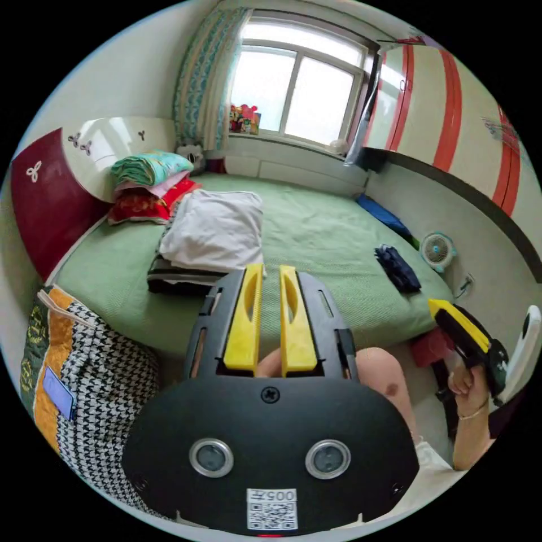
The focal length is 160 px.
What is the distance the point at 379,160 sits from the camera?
43.78 inches

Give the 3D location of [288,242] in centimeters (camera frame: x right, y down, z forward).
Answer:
(5.6, -13.3, 60.9)

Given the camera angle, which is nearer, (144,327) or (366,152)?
(144,327)

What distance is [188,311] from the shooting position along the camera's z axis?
345mm

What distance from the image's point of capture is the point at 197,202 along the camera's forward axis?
0.400 metres

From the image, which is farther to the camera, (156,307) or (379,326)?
(379,326)

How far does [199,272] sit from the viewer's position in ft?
1.045

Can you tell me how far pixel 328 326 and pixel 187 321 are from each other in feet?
1.156

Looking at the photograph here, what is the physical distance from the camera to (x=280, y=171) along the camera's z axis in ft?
4.517

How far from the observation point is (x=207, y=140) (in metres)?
1.023

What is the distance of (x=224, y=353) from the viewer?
0.215ft

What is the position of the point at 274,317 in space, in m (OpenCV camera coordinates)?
(-0.001, 0.101, 0.390)

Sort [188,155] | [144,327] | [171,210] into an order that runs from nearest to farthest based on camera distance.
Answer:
[144,327] < [171,210] < [188,155]

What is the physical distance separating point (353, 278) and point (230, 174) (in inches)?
58.19

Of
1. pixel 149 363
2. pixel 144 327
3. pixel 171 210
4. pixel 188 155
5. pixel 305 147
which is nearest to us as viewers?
pixel 144 327

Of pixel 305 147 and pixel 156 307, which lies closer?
pixel 156 307

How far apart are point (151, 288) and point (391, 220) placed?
5.208ft

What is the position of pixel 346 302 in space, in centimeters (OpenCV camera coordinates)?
(21.6, 7.9, 44.3)

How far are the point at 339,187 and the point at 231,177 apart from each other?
3.716ft

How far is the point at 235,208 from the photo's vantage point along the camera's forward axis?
44.1cm

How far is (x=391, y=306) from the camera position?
18.14 inches

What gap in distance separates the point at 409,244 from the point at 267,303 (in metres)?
1.240

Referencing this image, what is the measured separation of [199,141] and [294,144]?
902mm
